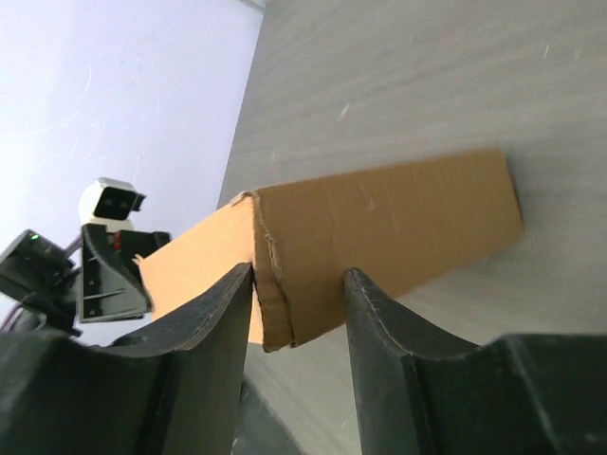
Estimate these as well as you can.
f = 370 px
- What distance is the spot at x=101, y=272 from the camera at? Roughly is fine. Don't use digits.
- thirty-six centimetres
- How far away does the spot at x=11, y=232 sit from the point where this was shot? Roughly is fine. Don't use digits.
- seventy centimetres
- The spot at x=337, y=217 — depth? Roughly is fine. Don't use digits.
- sixteen centimetres
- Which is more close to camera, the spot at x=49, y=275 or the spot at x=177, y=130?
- the spot at x=49, y=275
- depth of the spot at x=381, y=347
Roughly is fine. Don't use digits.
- seven centimetres
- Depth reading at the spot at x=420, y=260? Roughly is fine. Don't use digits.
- eighteen centimetres
